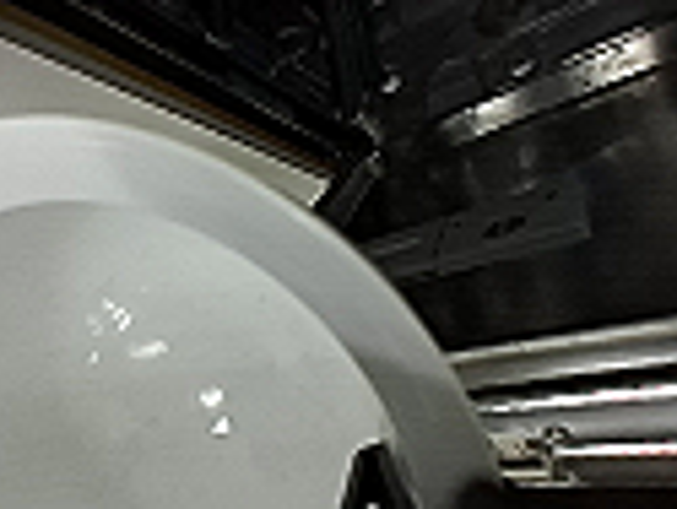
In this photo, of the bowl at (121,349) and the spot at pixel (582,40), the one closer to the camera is the bowl at (121,349).
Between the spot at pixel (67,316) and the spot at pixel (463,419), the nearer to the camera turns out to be the spot at pixel (463,419).
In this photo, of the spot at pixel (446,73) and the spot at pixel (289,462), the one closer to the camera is the spot at pixel (289,462).
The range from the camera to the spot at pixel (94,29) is 48.3 cm.
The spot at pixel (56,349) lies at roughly 13.6 cm from the camera.
